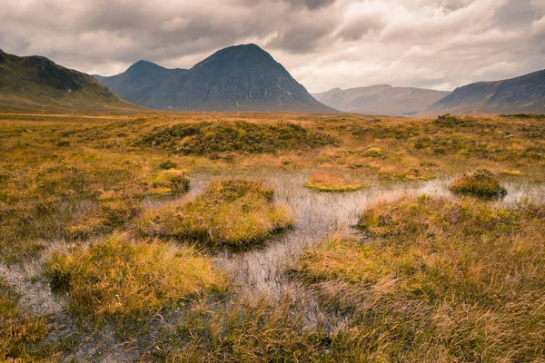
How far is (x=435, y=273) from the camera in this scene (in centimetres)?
714

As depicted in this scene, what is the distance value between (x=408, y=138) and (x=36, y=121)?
267 ft

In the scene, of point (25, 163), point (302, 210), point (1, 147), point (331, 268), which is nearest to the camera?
point (331, 268)

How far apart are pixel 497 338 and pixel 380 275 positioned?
261cm

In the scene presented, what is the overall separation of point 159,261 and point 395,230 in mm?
8690

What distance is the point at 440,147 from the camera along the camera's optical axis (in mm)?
30484

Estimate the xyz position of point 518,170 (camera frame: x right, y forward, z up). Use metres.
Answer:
(20.14, 21.05, 0.93)

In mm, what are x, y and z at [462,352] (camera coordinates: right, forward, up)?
(3573, 4820, -3215)

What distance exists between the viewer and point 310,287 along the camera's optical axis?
7.11 metres

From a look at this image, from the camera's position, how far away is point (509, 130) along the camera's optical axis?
1409 inches

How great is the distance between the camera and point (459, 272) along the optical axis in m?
6.96

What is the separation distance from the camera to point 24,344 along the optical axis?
4957mm

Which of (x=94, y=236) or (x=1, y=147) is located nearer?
(x=94, y=236)

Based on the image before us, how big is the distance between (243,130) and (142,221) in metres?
26.5

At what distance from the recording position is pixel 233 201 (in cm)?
1311

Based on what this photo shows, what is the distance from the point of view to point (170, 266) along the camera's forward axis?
24.4 ft

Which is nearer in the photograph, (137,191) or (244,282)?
(244,282)

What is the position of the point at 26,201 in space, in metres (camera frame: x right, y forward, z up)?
(-12.67, 13.23, -1.01)

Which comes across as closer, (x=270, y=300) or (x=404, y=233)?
(x=270, y=300)

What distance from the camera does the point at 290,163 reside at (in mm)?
24969

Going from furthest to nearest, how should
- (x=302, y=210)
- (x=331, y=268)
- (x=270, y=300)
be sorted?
(x=302, y=210) → (x=331, y=268) → (x=270, y=300)

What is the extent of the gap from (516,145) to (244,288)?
34.4m

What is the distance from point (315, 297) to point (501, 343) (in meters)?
3.75
